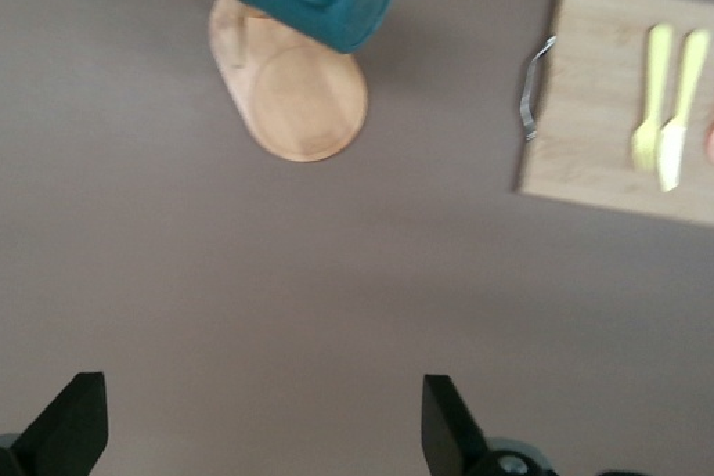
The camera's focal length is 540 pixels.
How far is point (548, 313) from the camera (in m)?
0.63
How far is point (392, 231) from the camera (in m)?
0.63
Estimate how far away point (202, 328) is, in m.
0.64
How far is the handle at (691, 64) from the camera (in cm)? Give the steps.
Real size ≈ 9.9 cm
Edges: (678, 119), (700, 29)
Apparent size = √((700 − 678)² + (119 − 29)²) = 93 px
Distance from the camera = focal length × real size / apparent size = 540 × 9.9 / 93 = 57.5 cm
